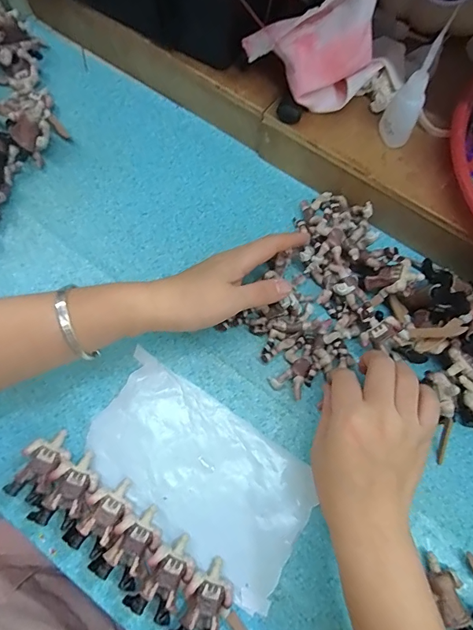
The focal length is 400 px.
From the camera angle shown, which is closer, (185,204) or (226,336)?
(226,336)

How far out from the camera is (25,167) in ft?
1.406

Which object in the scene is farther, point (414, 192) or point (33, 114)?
point (33, 114)

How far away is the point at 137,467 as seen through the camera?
341 millimetres

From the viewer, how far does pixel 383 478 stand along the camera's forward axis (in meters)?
0.253

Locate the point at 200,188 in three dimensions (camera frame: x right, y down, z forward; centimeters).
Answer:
(-3.9, -13.6, 43.1)

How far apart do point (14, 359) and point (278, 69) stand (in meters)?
0.365

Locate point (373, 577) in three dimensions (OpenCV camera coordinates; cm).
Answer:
(8.2, 15.8, 23.7)

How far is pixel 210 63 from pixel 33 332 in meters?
0.316

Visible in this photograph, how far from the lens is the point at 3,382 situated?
0.977 feet

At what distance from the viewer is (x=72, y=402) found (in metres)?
0.358

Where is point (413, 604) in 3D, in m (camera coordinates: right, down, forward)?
(0.101, 0.166, 0.225)

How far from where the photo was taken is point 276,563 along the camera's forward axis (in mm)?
319

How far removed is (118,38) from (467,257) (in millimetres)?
434

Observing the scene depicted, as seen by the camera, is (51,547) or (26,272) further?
(26,272)

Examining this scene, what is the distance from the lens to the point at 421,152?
1.242 feet

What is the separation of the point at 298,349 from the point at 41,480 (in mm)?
242

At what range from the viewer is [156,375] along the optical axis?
1.205 ft

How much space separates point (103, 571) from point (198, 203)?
13.47 inches

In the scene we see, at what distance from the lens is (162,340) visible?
37.8cm

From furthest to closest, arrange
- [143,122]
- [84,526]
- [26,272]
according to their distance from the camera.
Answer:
[143,122]
[26,272]
[84,526]

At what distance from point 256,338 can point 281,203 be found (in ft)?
0.496

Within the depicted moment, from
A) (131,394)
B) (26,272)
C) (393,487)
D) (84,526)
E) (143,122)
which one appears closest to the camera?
(393,487)
